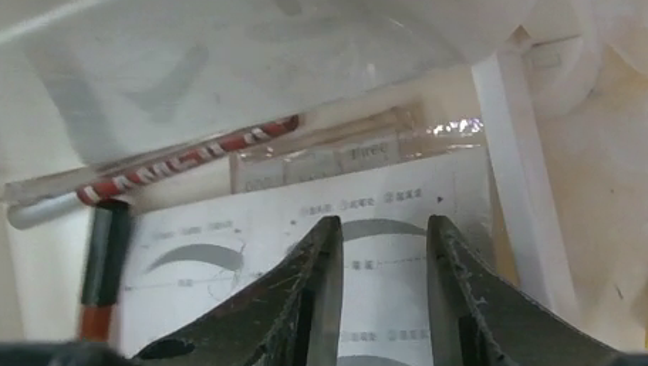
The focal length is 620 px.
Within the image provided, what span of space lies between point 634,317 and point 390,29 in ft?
0.680

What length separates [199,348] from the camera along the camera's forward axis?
7.4 centimetres

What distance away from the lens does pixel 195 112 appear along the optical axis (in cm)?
12.0

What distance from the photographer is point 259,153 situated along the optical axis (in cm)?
20.9

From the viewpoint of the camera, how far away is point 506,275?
0.469 ft

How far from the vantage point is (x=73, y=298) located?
26.7cm

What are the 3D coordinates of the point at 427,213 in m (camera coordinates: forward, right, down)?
(0.162, 0.028, 0.008)

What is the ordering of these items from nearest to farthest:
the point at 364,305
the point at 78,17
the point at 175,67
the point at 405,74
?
the point at 78,17
the point at 175,67
the point at 405,74
the point at 364,305

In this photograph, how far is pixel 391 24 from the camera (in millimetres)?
87

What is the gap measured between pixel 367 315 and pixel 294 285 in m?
0.073

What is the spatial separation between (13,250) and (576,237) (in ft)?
0.777

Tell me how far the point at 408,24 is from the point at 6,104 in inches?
2.40

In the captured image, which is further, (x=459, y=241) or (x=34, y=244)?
(x=34, y=244)

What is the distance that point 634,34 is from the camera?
235mm

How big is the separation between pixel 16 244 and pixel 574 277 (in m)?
0.235

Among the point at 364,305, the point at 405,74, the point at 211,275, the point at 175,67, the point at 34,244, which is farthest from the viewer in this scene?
the point at 34,244

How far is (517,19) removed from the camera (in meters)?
0.108

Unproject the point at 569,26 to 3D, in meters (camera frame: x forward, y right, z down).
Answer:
(0.173, 0.073, -0.047)

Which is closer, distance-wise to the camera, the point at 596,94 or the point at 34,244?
the point at 596,94

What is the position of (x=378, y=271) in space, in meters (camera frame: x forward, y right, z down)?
(0.167, 0.015, 0.024)

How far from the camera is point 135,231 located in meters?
0.239

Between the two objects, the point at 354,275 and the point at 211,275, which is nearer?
the point at 354,275

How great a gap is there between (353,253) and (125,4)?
4.63 inches
